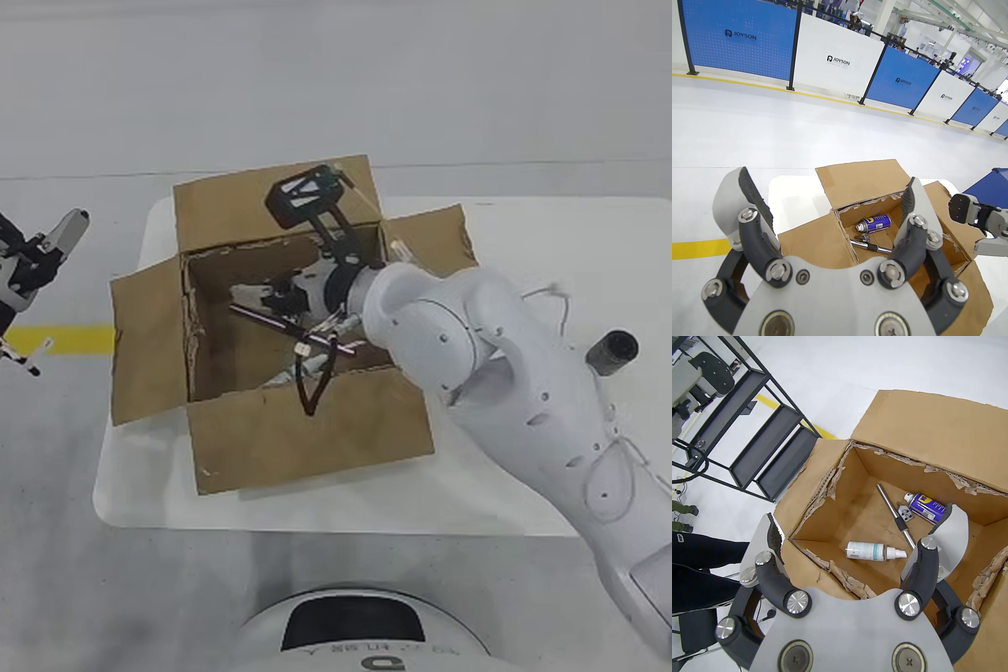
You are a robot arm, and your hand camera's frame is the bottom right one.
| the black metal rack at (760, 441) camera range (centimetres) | 123.3 |
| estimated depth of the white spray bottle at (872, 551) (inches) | 13.4 |
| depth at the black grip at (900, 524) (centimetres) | 35.3 |
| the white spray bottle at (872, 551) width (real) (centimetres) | 3.9 |
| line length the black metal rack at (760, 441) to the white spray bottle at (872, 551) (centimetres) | 135.2 |
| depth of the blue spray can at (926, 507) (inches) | 12.7 |
